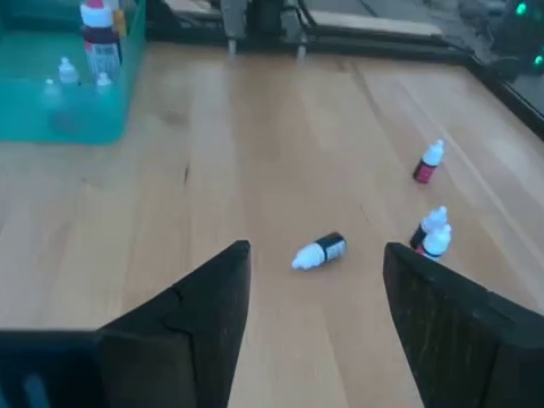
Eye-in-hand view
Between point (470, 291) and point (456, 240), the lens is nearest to point (470, 291).
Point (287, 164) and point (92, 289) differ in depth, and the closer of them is point (92, 289).
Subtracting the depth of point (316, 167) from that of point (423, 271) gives -0.304 metres.
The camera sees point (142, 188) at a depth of 0.331 metres.
